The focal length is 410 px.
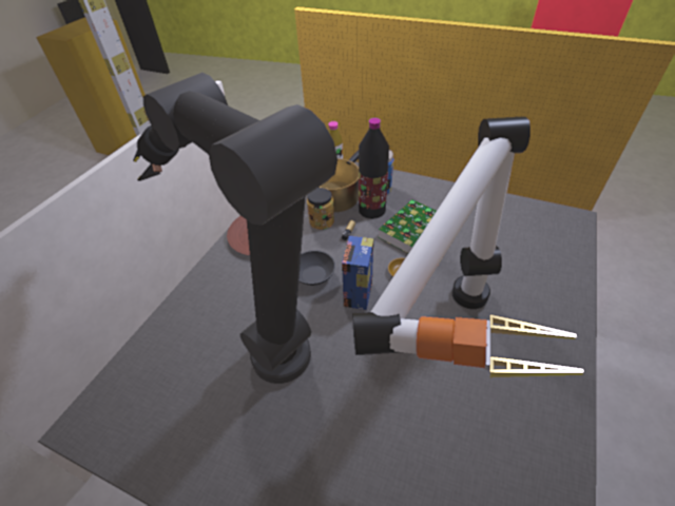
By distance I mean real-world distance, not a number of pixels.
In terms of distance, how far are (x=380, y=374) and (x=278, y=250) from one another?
0.479 metres

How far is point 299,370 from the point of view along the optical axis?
2.996ft

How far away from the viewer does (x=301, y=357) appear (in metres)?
0.927

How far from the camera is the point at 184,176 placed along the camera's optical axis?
148.8 cm

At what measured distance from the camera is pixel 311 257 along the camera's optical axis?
45.86 inches

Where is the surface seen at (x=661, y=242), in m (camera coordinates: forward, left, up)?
(2.135, -1.680, 0.052)

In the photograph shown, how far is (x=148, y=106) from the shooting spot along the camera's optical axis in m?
0.745

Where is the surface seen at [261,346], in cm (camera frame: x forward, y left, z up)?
(83.2, 15.4, -18.8)

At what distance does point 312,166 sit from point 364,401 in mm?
592

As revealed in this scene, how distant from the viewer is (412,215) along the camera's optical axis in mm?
1252

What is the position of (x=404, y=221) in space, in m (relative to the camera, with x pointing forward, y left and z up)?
(1.234, -0.200, 0.093)

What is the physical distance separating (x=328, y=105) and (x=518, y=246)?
0.836m

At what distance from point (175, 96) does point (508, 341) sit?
2.885ft

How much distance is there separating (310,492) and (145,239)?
99.7 centimetres

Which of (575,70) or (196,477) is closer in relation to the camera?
(196,477)

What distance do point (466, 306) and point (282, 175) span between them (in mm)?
732

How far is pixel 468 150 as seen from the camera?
1.424 meters

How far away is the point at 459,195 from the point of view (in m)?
0.742

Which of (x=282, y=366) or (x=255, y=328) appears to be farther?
(x=282, y=366)

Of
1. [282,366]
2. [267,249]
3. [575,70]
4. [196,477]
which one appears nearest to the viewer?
[267,249]

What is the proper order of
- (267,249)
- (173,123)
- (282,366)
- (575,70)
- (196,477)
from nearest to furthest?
(267,249) < (173,123) < (196,477) < (282,366) < (575,70)

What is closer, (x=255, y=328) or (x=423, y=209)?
(x=255, y=328)

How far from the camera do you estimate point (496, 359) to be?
604 millimetres
